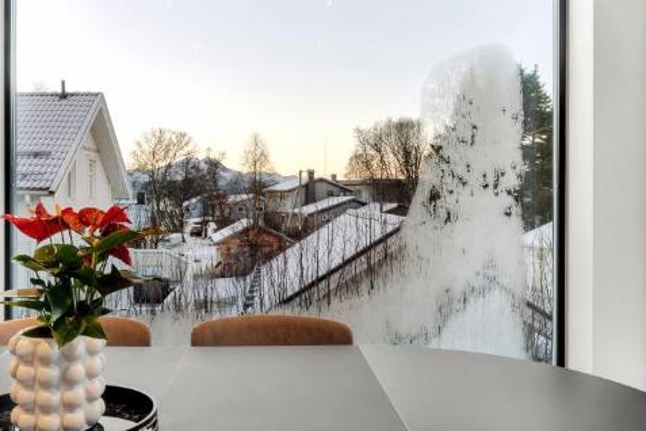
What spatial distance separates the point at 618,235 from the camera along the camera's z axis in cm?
325

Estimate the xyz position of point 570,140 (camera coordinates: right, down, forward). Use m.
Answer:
(1.20, -0.37, 3.49)

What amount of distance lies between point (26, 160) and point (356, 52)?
176cm

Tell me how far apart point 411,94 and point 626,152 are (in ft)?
3.40

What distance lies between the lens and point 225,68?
3.55 m

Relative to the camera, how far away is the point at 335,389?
63.0 inches

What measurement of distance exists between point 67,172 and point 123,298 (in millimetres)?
701

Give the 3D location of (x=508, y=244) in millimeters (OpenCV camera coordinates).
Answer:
(923, 148, 3579)

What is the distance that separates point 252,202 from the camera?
355 centimetres

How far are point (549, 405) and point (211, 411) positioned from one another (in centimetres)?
70

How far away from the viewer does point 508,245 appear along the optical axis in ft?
11.7

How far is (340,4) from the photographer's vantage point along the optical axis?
3.58 metres

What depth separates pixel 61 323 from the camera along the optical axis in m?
1.11

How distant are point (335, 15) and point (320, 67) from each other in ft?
0.89

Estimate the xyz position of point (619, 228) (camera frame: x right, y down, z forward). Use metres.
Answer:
(1.33, 0.06, 3.25)

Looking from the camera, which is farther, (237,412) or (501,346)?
(501,346)

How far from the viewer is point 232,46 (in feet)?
11.7

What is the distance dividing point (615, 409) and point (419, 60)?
2437 millimetres

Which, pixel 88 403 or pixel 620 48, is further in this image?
pixel 620 48

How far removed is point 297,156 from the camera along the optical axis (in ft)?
11.7
